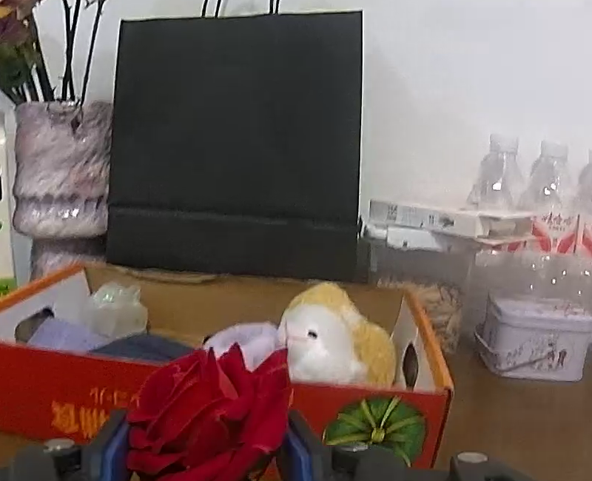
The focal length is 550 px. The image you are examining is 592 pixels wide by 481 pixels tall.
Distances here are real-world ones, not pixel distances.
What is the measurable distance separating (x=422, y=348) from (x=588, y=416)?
18.5cm

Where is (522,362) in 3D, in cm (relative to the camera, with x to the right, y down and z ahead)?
(22.0, 10.9, 48.5)

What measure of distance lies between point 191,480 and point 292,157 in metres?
0.421

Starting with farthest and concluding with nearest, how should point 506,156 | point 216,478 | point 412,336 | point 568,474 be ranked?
point 506,156 → point 412,336 → point 568,474 → point 216,478

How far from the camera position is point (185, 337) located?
529 millimetres

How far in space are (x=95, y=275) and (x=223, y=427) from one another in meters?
0.457

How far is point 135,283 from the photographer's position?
0.529 metres

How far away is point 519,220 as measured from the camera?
469mm

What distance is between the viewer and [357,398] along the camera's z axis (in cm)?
28.9

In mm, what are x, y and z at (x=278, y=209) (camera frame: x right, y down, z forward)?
(-16, -30, 520)

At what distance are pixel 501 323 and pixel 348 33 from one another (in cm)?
30.0

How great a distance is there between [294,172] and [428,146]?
185 mm

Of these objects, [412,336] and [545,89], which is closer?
[412,336]

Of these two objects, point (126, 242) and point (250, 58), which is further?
point (126, 242)

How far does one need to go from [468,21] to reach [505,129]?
130 millimetres

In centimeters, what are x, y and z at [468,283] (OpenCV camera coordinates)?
(16.9, 3.9, 52.0)

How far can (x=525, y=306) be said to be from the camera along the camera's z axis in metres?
0.511

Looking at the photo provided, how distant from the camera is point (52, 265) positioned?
0.557m

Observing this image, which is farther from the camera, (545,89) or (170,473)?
(545,89)

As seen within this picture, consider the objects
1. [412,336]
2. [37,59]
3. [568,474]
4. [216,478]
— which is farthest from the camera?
[37,59]

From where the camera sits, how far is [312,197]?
0.512 meters

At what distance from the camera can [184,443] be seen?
11.4cm

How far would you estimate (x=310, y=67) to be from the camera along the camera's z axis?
493 millimetres
